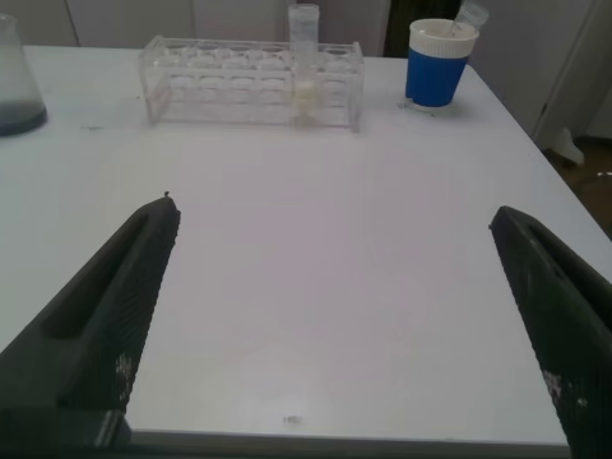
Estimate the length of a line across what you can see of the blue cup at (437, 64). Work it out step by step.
True size ~ 6.5 cm
Edge pixels: (408, 62), (465, 67)
Apparent size = sqrt((465 - 408)**2 + (67 - 62)**2) = 57 px
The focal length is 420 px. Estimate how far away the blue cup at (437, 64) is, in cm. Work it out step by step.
Depth = focal length * true size / apparent size = 420 * 6.5 / 57 = 47.9 cm
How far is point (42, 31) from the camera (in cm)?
129.3
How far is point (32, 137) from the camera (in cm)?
44.3
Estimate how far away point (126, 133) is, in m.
0.452
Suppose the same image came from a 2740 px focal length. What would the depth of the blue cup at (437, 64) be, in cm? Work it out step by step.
Depth = focal length * true size / apparent size = 2740 * 6.5 / 57 = 312.5 cm
